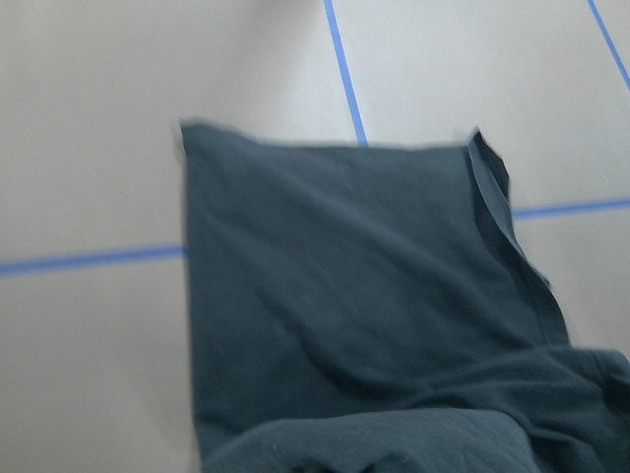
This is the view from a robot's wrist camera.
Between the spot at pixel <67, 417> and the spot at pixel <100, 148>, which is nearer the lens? The spot at pixel <67, 417>
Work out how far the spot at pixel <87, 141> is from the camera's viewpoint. Around 43.7 centimeters
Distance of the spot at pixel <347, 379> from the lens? Around 39.8 centimeters
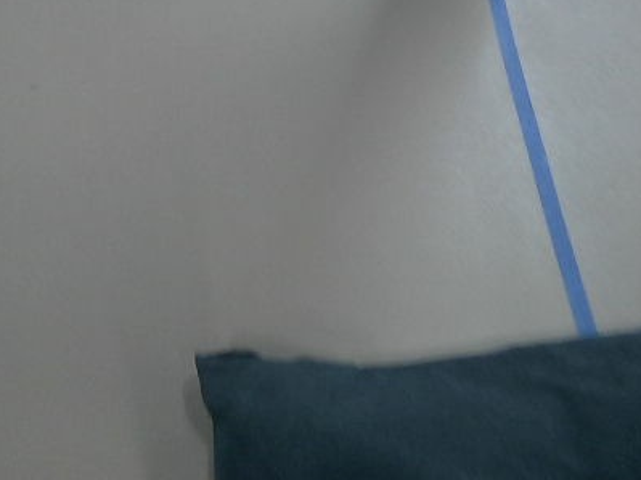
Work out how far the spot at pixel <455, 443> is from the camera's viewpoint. Around 34.6 centimeters
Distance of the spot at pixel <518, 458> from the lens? Around 34.3 centimeters
